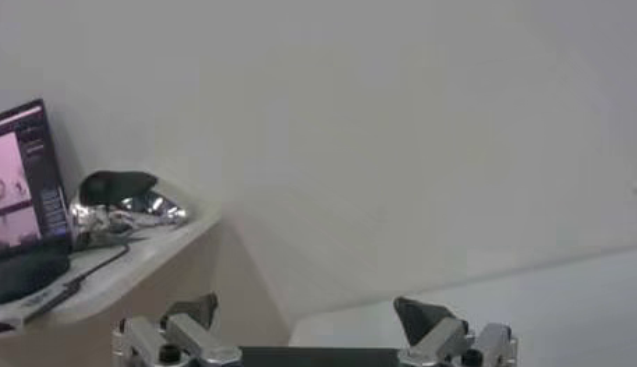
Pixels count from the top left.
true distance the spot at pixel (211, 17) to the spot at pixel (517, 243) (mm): 558
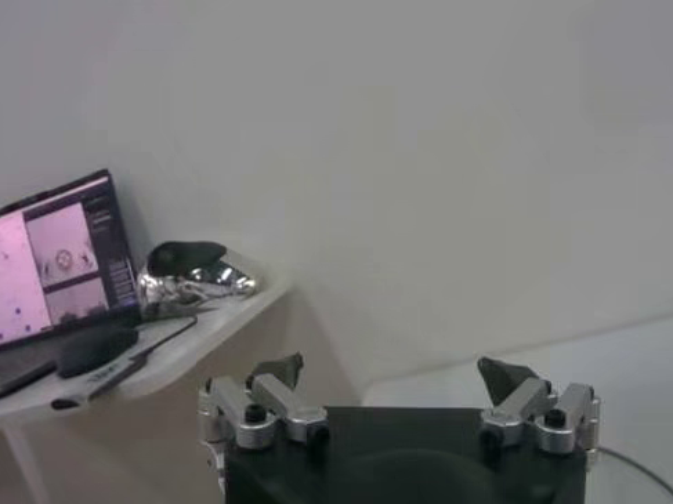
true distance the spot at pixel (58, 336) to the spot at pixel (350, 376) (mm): 490
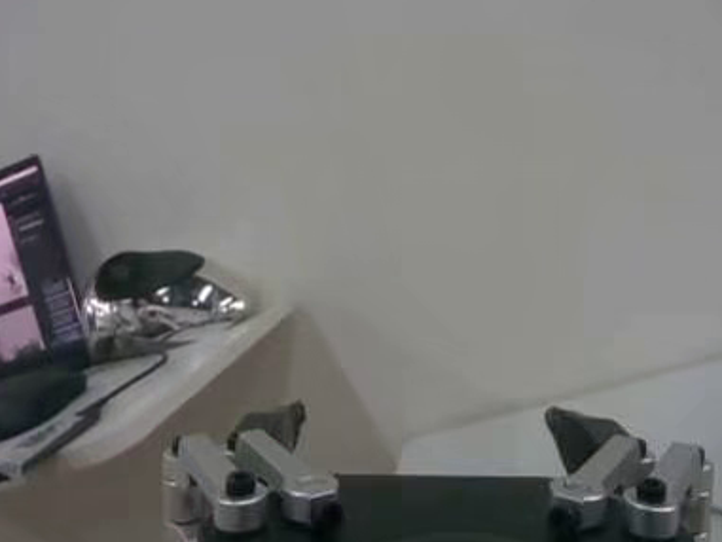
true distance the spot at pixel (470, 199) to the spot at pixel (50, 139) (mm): 514
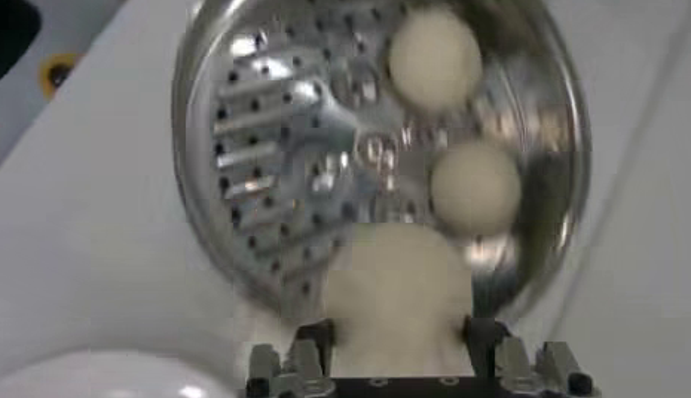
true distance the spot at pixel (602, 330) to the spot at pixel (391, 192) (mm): 342
